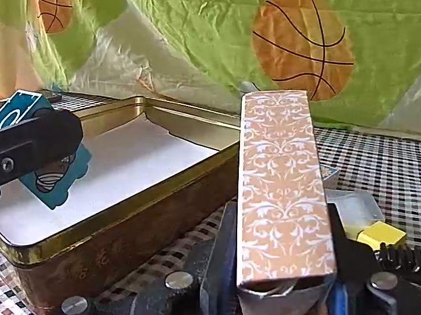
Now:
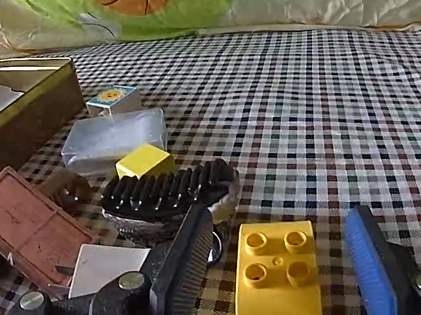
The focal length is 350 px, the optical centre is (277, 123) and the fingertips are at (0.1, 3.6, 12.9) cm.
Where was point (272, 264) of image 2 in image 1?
out of view
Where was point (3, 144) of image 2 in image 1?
[204, 189]
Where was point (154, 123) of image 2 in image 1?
[370, 204]
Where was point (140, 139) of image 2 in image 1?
[363, 216]
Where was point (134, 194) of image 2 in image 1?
[394, 259]
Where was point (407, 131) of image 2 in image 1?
out of view
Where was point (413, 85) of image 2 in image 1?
out of view
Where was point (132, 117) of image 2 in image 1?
[340, 195]
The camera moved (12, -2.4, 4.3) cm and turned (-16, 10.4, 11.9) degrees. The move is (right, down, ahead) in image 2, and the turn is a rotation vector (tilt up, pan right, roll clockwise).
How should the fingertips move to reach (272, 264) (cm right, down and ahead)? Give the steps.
In image 1: out of view, so can't triangulate
Estimated depth: about 12.5 cm
Right of the camera: about -0.2 cm
Down from the camera: about 5.3 cm
From the fingertips = (right, down, depth) - fingertips = (-0.2, 5.3, 12.5) - (0.1, 3.6, 12.9) = (-0.3, 1.7, -0.4) cm
Between the fingers? maybe
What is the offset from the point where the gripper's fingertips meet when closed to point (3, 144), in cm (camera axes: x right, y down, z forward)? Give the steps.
In image 1: (204, 189)
Lens distortion: too large to triangulate
Estimated depth: about 21.8 cm
Right of the camera: about -22.3 cm
Down from the camera: about 1.7 cm
From the fingertips = (right, down, depth) - fingertips = (-22.3, 1.7, 21.8) - (0.1, 3.6, 12.9) = (-22.4, -1.9, 8.9) cm
Between the fingers? no
